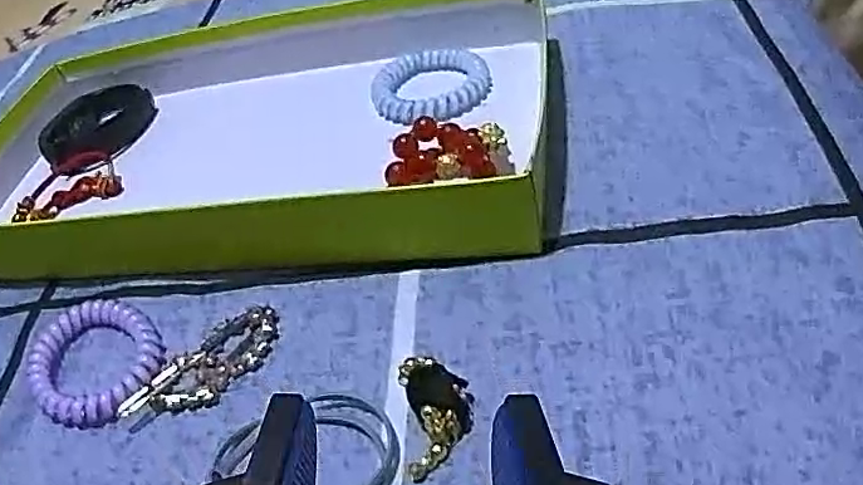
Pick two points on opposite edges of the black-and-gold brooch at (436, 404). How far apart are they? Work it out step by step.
Real size ~ 3.0 cm
Edges: (433, 359), (442, 465)
Apparent size = sqrt((442 - 433)**2 + (465 - 359)**2) = 106 px
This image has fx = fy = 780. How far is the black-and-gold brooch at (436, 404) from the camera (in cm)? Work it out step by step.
Depth = focal length * real size / apparent size = 780 * 3.0 / 106 = 22.1 cm
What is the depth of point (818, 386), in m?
0.186
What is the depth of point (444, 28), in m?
0.364
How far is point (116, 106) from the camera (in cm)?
40.8
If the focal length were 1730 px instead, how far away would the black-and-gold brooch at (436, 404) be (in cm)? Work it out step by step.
Depth = focal length * real size / apparent size = 1730 * 3.0 / 106 = 49.0 cm
